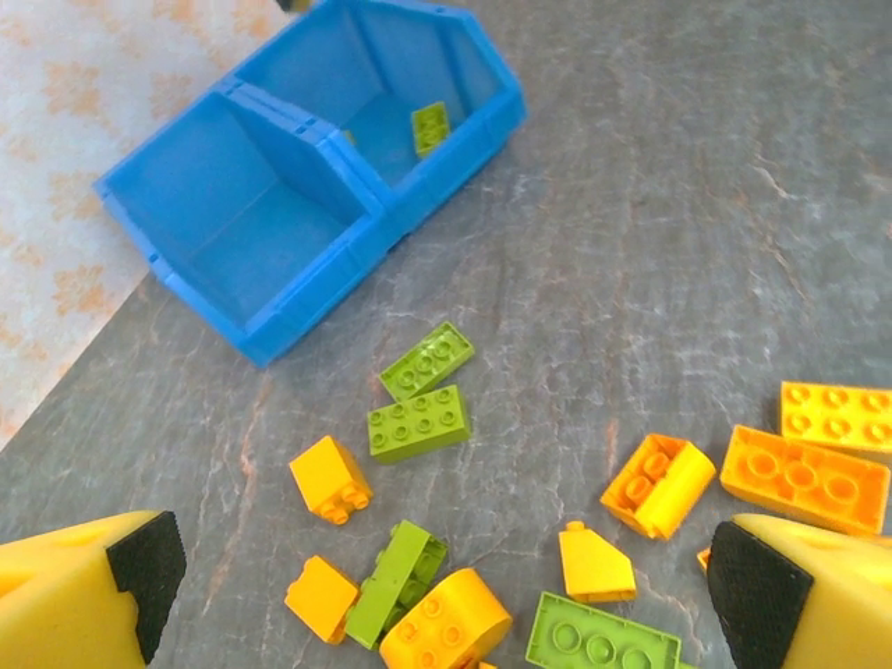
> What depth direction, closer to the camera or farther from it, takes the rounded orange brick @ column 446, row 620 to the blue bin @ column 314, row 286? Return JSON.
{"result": "farther"}
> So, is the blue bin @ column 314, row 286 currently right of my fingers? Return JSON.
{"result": false}
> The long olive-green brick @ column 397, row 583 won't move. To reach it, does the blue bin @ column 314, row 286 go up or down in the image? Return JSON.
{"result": "down"}
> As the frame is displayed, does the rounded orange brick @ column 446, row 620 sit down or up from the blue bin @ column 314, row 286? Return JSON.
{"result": "down"}
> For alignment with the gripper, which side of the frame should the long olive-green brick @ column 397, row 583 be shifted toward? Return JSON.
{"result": "right"}
